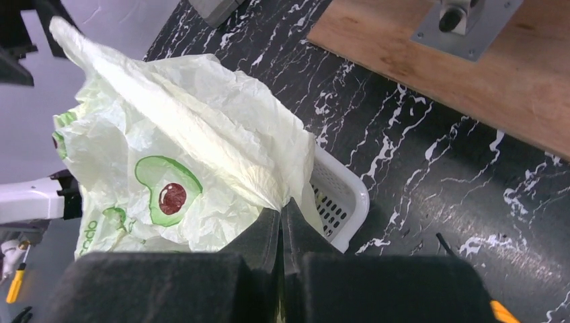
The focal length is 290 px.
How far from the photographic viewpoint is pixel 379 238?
0.388 m

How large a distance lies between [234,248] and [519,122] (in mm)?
395

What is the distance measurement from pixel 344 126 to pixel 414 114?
10.2 centimetres

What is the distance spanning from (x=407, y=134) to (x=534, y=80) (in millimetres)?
153

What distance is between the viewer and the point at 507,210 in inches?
13.05

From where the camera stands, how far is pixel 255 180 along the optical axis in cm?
13.9

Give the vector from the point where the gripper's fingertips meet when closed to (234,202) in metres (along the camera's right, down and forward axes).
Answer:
(-0.026, 0.002, 0.012)

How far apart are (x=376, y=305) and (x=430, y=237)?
380mm

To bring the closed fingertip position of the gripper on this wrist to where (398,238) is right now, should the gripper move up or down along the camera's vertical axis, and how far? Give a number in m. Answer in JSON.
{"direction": "down", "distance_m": 0.077}

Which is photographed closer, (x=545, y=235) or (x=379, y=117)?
(x=545, y=235)

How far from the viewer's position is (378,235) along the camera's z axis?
0.390m

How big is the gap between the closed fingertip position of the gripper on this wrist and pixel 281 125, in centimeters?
5.4

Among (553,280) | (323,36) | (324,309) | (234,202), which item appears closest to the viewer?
(324,309)

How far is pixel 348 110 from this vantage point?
0.460 metres

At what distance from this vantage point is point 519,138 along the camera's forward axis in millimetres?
341

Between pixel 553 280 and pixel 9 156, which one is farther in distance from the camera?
pixel 9 156

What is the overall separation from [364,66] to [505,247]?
12.22 inches

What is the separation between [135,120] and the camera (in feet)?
0.627

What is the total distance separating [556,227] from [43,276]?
102.8cm

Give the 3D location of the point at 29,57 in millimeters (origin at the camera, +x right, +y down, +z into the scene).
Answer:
(-569, -237, 640)

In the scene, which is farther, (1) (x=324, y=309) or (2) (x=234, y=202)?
(2) (x=234, y=202)

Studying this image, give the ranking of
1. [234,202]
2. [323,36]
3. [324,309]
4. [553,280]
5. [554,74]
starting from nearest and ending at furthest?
1. [324,309]
2. [234,202]
3. [553,280]
4. [554,74]
5. [323,36]

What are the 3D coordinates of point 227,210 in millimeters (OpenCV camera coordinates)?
(-32, 26, 163)

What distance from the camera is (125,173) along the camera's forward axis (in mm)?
214

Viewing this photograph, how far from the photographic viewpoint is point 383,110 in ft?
1.422

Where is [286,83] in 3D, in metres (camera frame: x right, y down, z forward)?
(0.002, -0.148, 0.533)

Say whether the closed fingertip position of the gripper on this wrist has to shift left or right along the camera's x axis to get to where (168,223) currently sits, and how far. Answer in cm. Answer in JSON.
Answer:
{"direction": "left", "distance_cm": 7.5}
